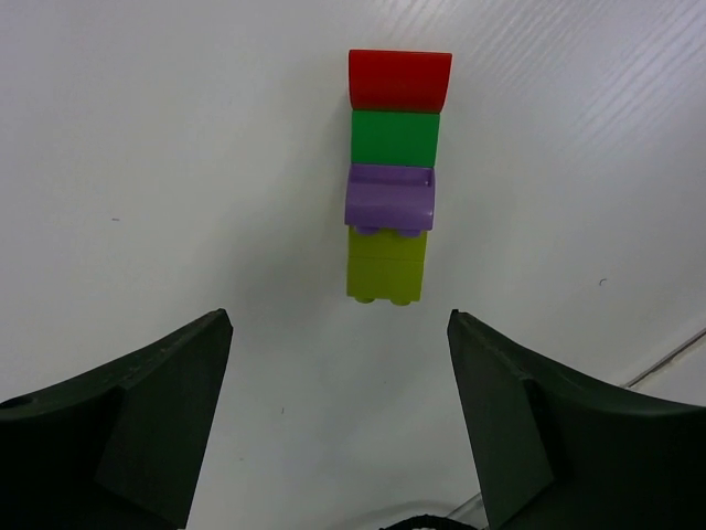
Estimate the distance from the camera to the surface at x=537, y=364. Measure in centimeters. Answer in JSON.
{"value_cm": 9.4}
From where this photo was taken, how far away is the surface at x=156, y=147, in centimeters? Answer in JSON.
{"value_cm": 21.1}
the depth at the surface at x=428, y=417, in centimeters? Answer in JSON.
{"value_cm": 26.9}
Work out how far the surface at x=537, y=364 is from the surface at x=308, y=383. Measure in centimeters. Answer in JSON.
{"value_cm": 19.3}
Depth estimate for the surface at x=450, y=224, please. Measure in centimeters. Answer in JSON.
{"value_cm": 21.4}
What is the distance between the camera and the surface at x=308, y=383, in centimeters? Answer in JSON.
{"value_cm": 26.6}
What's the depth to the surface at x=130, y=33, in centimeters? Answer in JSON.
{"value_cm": 19.0}
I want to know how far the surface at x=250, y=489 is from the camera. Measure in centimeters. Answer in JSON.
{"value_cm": 31.5}
